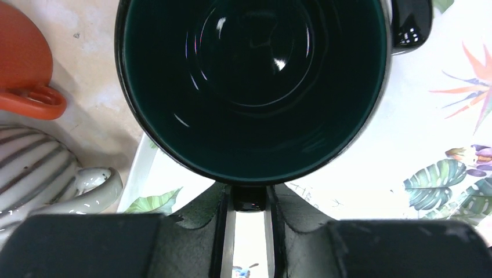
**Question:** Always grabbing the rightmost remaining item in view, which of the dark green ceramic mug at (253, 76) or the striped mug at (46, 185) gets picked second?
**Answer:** the striped mug

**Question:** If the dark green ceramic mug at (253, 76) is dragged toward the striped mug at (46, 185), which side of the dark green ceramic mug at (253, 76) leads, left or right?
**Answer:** left

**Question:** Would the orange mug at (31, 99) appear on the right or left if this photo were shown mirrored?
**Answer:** right

